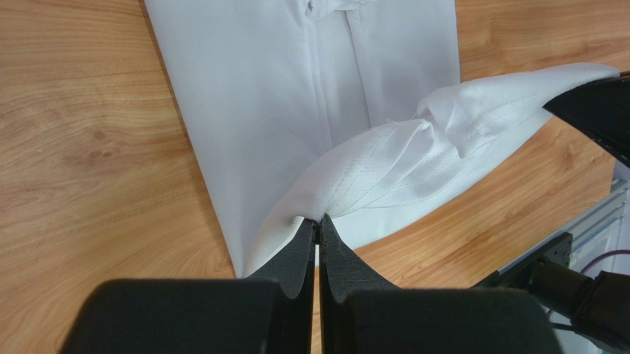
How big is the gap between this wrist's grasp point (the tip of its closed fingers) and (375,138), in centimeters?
5.6

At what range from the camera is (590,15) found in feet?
1.28

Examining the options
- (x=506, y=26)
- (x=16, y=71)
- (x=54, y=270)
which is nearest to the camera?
(x=16, y=71)

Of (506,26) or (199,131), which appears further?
(506,26)

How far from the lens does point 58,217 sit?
0.18 meters

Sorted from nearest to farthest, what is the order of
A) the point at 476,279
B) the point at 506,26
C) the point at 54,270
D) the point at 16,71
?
the point at 16,71, the point at 54,270, the point at 506,26, the point at 476,279

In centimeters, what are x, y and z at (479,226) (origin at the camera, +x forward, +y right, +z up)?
(38.1, 19.1, -5.6)

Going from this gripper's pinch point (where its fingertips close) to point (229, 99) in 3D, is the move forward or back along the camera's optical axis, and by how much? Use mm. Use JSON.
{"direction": "forward", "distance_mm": 57}

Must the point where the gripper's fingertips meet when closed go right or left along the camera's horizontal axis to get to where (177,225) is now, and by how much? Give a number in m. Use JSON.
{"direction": "left", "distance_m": 0.092}

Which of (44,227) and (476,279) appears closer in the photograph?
(44,227)

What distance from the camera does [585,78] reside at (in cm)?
18.4

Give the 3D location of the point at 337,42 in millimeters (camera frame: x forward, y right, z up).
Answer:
(234, 13, 102)

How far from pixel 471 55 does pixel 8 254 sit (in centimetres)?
37.8

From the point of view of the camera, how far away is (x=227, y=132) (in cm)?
21.1

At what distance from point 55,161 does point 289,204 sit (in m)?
0.13

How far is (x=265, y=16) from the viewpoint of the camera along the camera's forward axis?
0.20m

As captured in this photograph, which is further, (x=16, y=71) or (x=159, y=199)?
(x=159, y=199)

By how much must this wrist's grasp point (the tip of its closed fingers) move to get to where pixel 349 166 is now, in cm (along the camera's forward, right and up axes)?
(0.7, 1.5, 2.5)

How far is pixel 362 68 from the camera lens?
9.83 inches

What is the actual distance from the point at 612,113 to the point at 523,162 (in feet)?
0.77

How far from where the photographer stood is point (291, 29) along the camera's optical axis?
8.41 inches

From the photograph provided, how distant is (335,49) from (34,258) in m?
0.23

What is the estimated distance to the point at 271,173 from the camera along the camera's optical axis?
233 millimetres

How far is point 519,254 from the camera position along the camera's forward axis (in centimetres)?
44.7

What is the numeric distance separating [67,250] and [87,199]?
1.27 inches

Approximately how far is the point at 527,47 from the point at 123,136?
396 millimetres

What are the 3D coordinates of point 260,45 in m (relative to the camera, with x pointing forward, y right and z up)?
(0.207, -0.039, 0.088)
